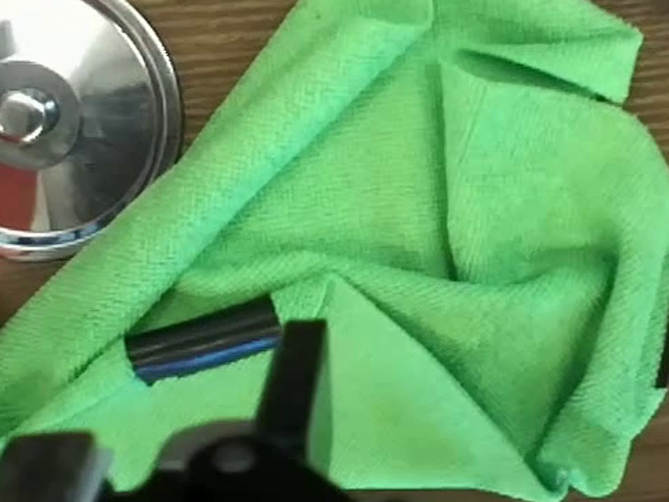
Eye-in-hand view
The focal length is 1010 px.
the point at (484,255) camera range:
12.3 inches
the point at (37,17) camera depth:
12.7 inches
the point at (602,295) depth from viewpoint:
12.5 inches
